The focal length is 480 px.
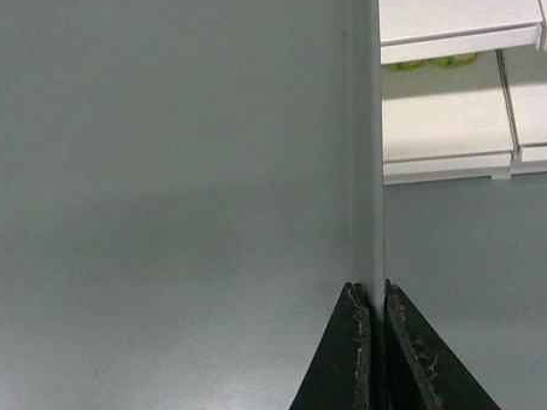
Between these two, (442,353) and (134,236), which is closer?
(442,353)

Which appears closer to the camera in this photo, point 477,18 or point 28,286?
point 28,286

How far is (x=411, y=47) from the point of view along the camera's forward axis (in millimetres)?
673

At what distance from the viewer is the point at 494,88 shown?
831mm

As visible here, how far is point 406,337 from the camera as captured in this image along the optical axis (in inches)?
3.08

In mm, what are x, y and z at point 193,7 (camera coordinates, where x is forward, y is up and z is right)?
(147, 60, -24)

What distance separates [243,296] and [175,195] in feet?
0.11

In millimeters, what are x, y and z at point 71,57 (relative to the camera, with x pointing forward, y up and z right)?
(156, 46, -63)

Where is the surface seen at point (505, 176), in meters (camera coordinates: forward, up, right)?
(0.902, 0.055, 0.453)

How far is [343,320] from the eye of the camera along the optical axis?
3.28 inches

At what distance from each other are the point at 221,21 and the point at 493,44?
630 millimetres

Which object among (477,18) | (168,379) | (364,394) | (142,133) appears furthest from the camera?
(477,18)

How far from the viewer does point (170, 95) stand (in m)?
0.14

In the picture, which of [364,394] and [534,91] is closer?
[364,394]

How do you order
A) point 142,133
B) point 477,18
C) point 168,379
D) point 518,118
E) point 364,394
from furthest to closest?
point 518,118, point 477,18, point 142,133, point 168,379, point 364,394

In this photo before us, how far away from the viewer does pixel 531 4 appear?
0.64m

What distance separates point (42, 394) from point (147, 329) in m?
0.03

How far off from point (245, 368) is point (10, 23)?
0.469 feet

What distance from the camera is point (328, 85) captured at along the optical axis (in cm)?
12.4

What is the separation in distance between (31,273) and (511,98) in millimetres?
859

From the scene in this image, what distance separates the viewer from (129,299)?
0.12 meters

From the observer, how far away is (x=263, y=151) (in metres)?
0.12
